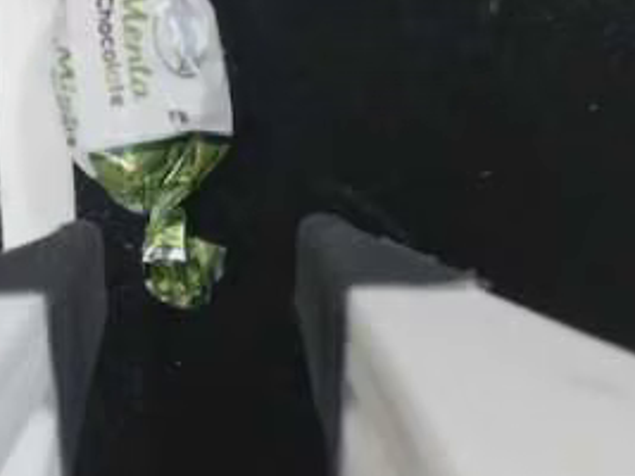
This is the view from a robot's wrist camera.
Input: What's the z-distance of pixel <403, 148> from the camera? Measure in mm. Roughly is fine.
Output: About 176 mm.
Input: Pixel <20, 32> from pixel <229, 3>, distance? Measure in mm. Roughly is fine.
Output: About 24 mm.
Input: What distance separates pixel <386, 13> from the camera? Measure in mm. Roughly is fine.
Output: About 175 mm.
Input: i need the depth for pixel <20, 32>
Measure in mm. Roughly is fine.
Output: About 172 mm.
Input: Along the viewing direction, how far away is pixel <229, 3>? Measure in mm. Roughly is fine.
Output: About 174 mm.
